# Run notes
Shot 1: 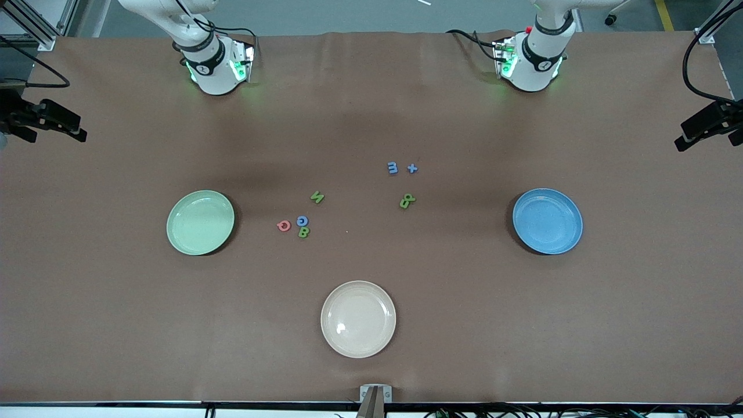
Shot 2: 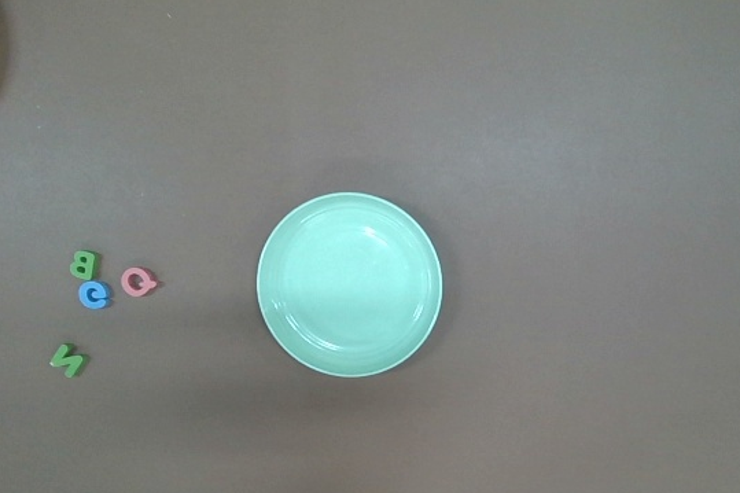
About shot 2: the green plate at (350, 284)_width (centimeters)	20
